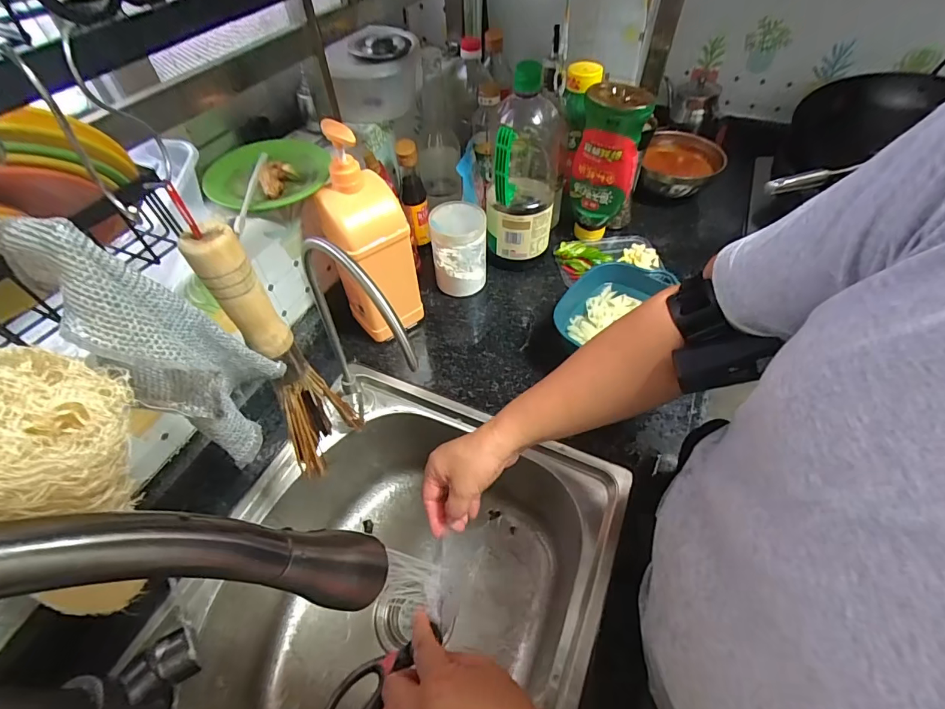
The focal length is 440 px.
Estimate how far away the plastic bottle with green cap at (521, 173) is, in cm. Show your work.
Edge pixels: (539, 61), (512, 263)
Real size across the line of sight ≈ 30.1 cm
Apparent size = sqrt((539 - 512)^2 + (263 - 61)^2) = 204 px
Depth = focal length * real size / apparent size = 440 * 30.1 / 204 = 64.9 cm
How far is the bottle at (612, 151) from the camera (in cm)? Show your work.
Edge pixels: (623, 83), (591, 240)
Real size across the line of sight ≈ 25.4 cm
Apparent size = sqrt((623 - 591)^2 + (240 - 83)^2) = 160 px
Depth = focal length * real size / apparent size = 440 * 25.4 / 160 = 69.8 cm
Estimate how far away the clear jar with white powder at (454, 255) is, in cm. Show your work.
Edge pixels: (457, 200), (457, 297)
Real size across the line of sight ≈ 15.2 cm
Apparent size = 297 - 200 = 97 px
Depth = focal length * real size / apparent size = 440 * 15.2 / 97 = 68.9 cm
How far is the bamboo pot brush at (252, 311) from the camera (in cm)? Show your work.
Edge pixels: (167, 183), (323, 463)
Real size across the line of sight ≈ 24.2 cm
Apparent size = sqrt((323 - 167)^2 + (463 - 183)^2) = 321 px
Depth = focal length * real size / apparent size = 440 * 24.2 / 321 = 33.2 cm
